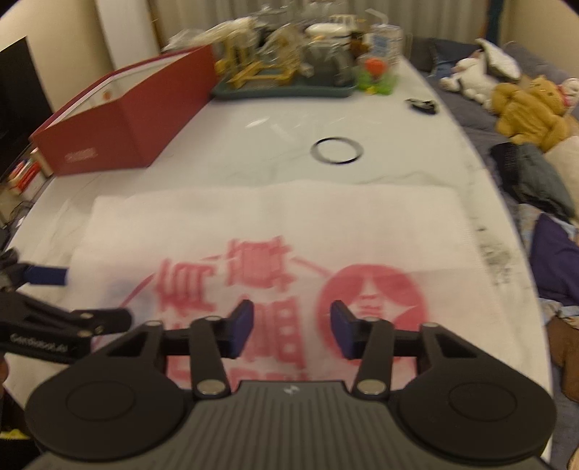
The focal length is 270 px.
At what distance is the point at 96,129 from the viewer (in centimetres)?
25.9

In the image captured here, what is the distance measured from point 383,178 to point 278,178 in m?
0.11

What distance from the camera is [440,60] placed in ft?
3.85

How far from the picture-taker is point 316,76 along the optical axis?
39.3cm

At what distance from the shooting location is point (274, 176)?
27.0cm

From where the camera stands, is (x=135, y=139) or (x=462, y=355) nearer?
(x=462, y=355)

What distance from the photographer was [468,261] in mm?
191

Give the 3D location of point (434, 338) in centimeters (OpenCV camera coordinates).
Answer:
(4.7, 2.9, 7.7)

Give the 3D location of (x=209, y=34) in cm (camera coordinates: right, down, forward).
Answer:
(-20.1, -53.7, 49.1)

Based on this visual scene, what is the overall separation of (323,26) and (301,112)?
29.3cm

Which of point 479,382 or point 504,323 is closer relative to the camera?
point 479,382

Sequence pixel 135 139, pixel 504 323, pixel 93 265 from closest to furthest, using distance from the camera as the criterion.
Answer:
pixel 504 323 → pixel 93 265 → pixel 135 139

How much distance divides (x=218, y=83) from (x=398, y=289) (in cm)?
46.9

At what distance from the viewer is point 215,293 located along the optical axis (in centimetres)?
19.1

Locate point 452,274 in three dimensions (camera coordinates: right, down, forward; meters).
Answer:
(0.127, 0.019, 0.186)

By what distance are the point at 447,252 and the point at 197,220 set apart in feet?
0.72

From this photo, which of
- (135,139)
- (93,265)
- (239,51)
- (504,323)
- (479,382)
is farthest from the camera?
(239,51)

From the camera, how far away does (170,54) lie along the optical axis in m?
0.37

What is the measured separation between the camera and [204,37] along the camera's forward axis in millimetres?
489

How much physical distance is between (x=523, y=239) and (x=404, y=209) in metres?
0.62

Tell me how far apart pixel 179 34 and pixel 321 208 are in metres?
0.65

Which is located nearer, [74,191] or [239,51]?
[74,191]

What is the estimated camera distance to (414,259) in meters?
0.20
